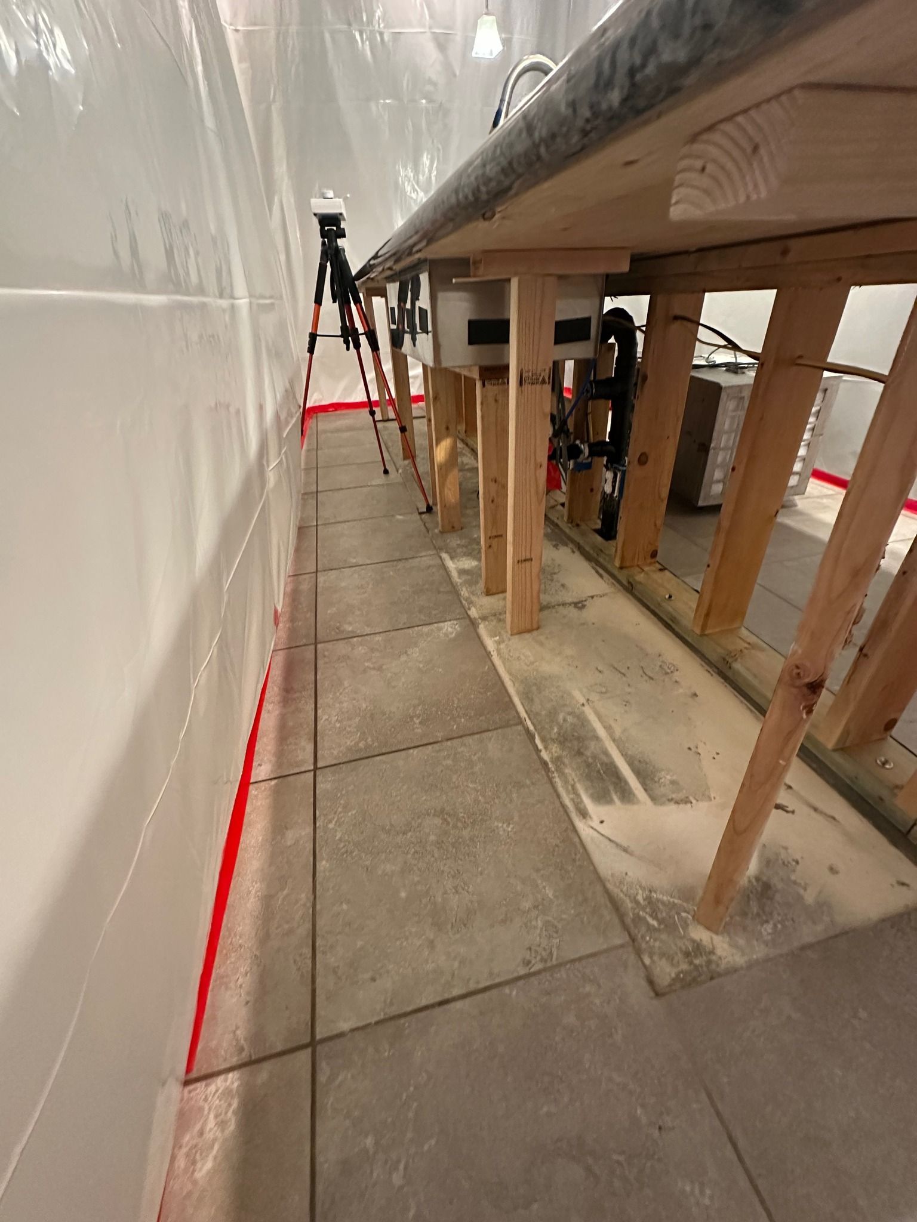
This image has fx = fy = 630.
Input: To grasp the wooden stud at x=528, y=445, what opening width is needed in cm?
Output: ~7cm
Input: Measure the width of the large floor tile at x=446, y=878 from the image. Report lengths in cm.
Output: ~46cm
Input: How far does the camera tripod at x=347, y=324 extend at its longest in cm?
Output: ~123cm
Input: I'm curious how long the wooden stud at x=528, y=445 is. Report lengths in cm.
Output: ~76cm
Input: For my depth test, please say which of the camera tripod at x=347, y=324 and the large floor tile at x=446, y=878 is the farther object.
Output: The camera tripod
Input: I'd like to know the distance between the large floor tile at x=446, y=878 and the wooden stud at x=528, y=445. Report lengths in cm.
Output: ~88cm
